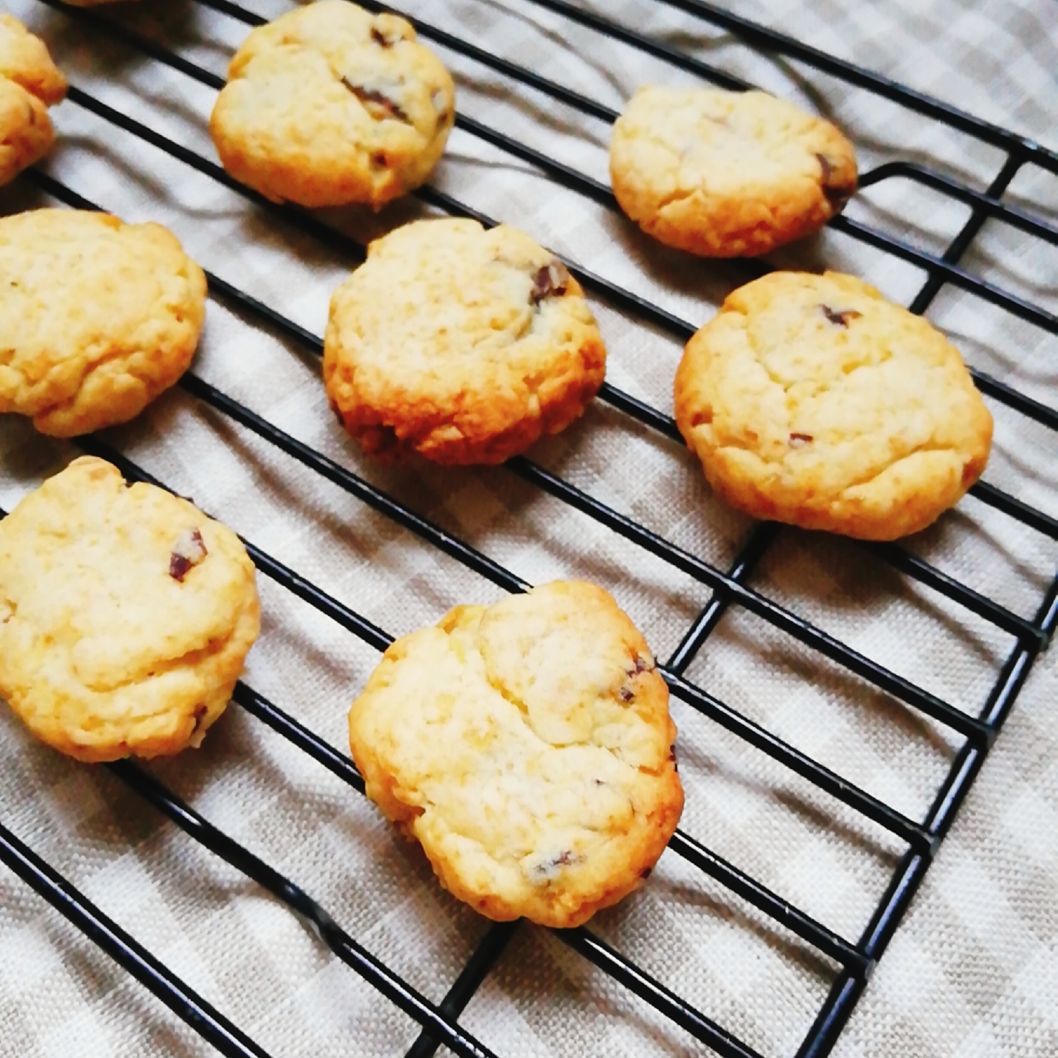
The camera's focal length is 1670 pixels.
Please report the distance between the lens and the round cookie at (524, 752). about 0.235 m
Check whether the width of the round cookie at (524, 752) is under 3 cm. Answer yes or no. no
